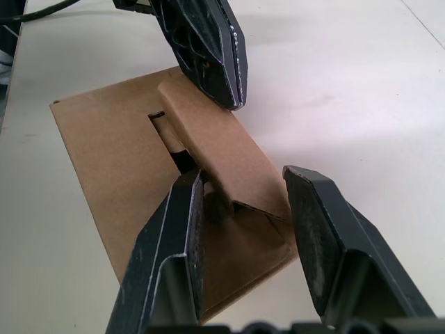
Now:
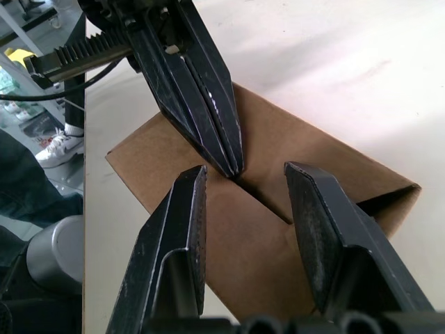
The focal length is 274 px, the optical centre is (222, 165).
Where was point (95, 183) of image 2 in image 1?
[13, 141]
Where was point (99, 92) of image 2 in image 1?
[39, 35]
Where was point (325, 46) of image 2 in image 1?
[284, 65]
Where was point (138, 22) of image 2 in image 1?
out of view
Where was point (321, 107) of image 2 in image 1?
[264, 124]
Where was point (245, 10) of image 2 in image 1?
out of view
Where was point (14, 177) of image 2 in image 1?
out of view
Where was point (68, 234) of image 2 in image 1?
out of view
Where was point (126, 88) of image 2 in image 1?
[73, 40]
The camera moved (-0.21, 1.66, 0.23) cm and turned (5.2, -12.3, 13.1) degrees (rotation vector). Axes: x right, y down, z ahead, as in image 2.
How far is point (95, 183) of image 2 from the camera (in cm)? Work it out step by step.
Match in image 1: (13, 141)
Lens distortion: too large to triangulate
Depth by eye: about 21.8 cm
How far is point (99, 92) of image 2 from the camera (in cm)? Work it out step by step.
Match in image 1: (39, 35)
Lens distortion: too large to triangulate
Depth by eye: about 28.4 cm
